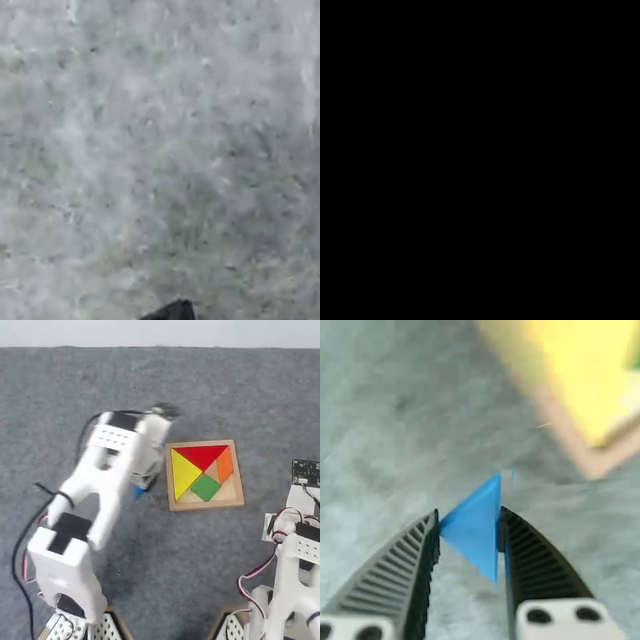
Question: How far does the camera sit from the spot at (75, 143) in millimeters?
Answer: 137 mm

Question: What's the depth of the spot at (312, 42) in this frame in millimeters?
Answer: 133 mm

Question: Estimate the camera's range to the spot at (14, 181). Measure in millimeters.
Answer: 138 mm

Question: From the camera, how far is the spot at (196, 171) in millimeters?
Answer: 134 mm

Question: Camera distance of the spot at (275, 103) in millimeters?
Answer: 134 mm

Question: How far from the camera would you say the spot at (233, 5) is in millimeters?
Answer: 134 mm

